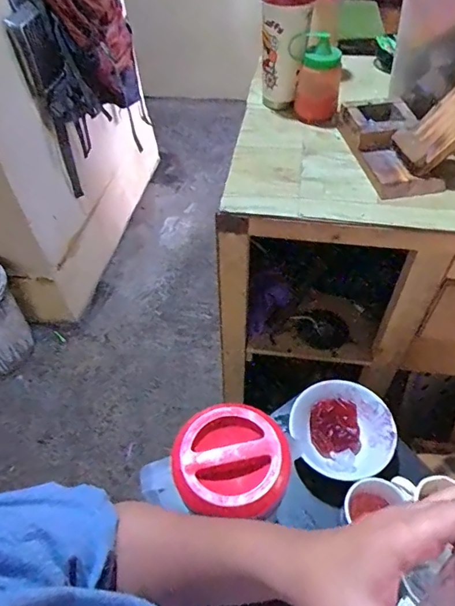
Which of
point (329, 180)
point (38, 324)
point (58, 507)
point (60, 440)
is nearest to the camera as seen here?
point (58, 507)

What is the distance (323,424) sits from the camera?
2.360 ft

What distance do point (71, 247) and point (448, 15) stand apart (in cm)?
159.2

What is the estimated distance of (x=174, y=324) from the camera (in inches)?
70.90

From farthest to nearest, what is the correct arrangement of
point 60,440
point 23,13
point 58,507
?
point 60,440, point 23,13, point 58,507

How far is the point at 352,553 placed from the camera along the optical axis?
25.3cm

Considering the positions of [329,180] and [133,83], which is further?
[133,83]

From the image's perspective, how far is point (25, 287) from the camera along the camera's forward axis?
5.546 feet

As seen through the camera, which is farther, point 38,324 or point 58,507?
point 38,324

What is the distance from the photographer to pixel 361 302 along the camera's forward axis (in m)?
0.855

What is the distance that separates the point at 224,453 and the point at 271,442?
52 mm

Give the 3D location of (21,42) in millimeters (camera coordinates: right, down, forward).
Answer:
(-571, -723, 1267)

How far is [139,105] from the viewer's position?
5.777 ft

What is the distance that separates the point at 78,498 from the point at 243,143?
22.71 inches

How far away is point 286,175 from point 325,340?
34.2cm

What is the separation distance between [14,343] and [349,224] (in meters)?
1.523

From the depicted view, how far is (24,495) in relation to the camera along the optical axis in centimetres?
36.9

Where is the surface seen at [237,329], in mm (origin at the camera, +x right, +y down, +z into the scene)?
(18, 49, 855)

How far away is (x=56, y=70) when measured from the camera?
4.482 feet

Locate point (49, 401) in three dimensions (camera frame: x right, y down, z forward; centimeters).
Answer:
(-66.2, 36.7, 170.4)

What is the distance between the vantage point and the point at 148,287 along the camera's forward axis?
77.09 inches

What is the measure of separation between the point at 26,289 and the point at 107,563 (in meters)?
1.500

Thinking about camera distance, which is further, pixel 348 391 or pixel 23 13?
pixel 23 13
